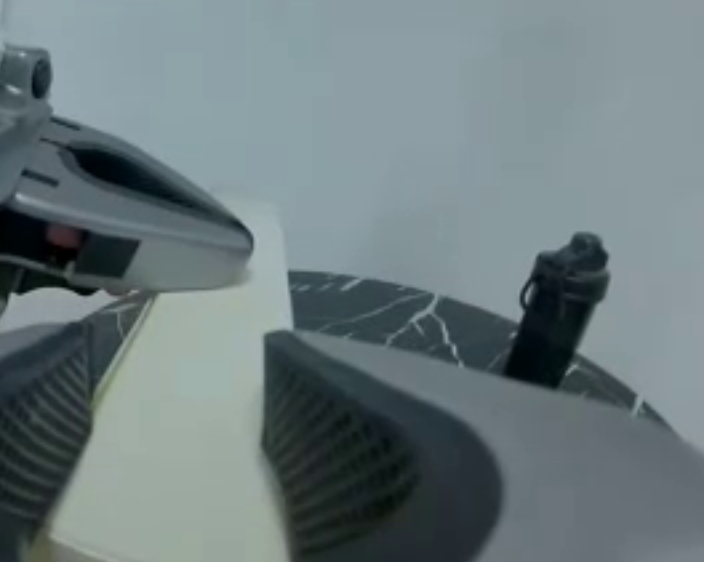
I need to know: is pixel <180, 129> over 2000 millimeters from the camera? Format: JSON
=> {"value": false}
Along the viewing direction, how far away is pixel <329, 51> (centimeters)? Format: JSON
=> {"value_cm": 117.0}
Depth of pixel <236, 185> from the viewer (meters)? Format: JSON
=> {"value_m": 1.331}
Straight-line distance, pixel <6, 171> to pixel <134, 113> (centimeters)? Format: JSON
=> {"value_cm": 108.1}
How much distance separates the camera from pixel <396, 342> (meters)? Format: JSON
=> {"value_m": 0.672}
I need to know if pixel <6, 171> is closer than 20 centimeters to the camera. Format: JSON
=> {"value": true}
